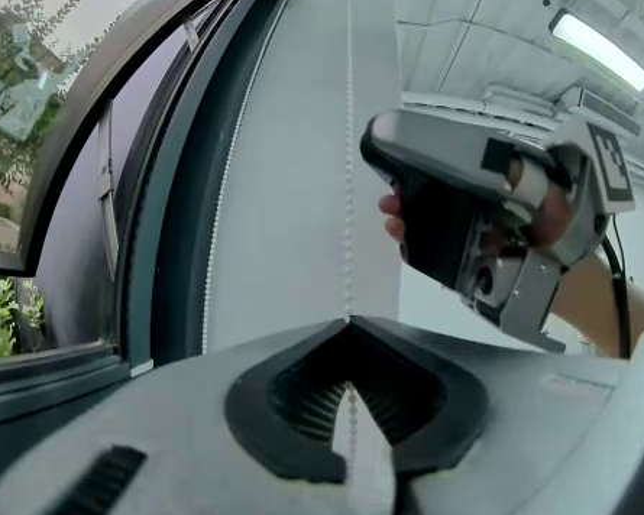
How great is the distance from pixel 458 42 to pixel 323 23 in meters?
1.64

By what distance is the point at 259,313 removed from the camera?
25.7 centimetres

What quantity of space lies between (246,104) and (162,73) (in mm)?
193

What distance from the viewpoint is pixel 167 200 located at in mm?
215

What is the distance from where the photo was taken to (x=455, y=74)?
4.038 feet

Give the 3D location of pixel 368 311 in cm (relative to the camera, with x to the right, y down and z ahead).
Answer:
(5.0, 6.0, 23.7)

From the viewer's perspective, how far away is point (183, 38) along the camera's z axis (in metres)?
0.25

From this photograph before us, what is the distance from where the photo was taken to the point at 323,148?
0.835 feet

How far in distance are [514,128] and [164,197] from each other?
7.876 ft

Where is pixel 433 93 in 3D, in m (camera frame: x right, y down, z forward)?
(1.025, -1.486, 1.496)

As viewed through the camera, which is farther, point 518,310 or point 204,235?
point 204,235

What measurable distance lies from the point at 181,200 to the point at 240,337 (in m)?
0.18

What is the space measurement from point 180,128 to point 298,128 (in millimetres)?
150

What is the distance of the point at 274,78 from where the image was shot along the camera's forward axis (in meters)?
0.27

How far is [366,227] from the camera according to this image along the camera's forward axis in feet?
0.80

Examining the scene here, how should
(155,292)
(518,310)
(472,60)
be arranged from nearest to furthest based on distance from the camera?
1. (518,310)
2. (155,292)
3. (472,60)

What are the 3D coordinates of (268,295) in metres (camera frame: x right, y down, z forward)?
(-0.062, 0.046, 0.256)

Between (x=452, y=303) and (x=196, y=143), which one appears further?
(x=452, y=303)

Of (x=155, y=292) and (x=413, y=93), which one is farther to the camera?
(x=413, y=93)

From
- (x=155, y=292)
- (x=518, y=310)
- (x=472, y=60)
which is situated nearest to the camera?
(x=518, y=310)

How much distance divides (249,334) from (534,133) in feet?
8.38

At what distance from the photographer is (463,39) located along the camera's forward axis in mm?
896

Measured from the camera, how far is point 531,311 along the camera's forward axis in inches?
3.49
